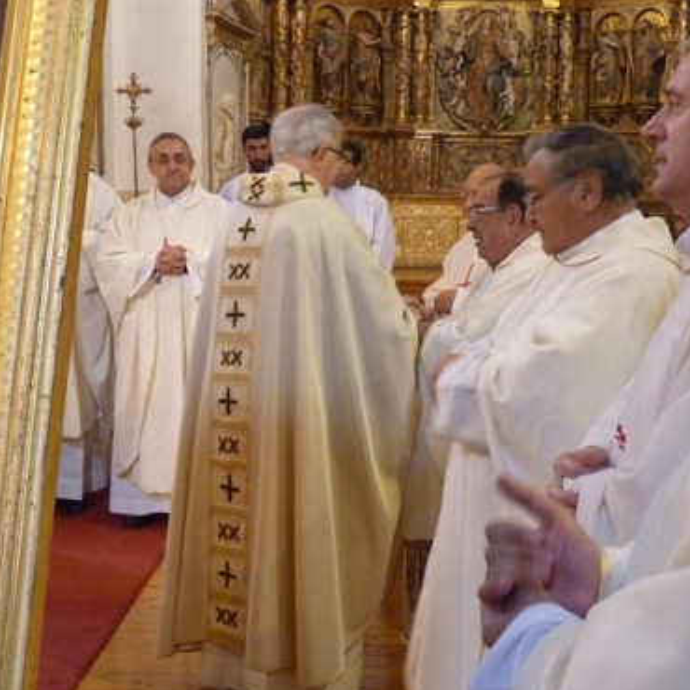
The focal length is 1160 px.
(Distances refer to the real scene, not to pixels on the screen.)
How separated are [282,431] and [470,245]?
334cm

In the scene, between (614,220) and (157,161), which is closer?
(614,220)

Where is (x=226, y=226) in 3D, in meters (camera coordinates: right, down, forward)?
(-0.40, -0.40, 3.94)

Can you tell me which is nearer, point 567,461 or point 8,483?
point 8,483

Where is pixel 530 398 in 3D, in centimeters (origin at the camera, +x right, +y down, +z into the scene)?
(45, 13, 284)

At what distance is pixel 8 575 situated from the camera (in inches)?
61.9

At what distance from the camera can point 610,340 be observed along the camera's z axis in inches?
110

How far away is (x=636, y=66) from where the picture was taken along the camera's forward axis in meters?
14.1

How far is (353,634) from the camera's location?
151 inches

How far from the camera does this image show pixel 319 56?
14232mm

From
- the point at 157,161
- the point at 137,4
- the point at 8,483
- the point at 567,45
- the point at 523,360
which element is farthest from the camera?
the point at 567,45

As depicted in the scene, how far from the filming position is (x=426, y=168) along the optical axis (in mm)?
14457

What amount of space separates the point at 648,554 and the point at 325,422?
2288 millimetres

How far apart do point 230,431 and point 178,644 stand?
0.74 metres

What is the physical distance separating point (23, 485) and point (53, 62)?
0.60 meters

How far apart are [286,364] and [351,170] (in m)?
3.31

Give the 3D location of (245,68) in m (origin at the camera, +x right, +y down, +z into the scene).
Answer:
(-1.05, -2.91, 12.17)

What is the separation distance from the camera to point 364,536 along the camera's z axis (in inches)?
153

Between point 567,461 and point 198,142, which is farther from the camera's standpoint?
point 198,142

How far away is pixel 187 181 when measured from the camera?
22.0ft

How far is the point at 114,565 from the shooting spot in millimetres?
5403

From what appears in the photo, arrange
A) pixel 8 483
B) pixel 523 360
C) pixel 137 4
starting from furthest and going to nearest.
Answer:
1. pixel 137 4
2. pixel 523 360
3. pixel 8 483

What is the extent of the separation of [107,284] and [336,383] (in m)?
2.99
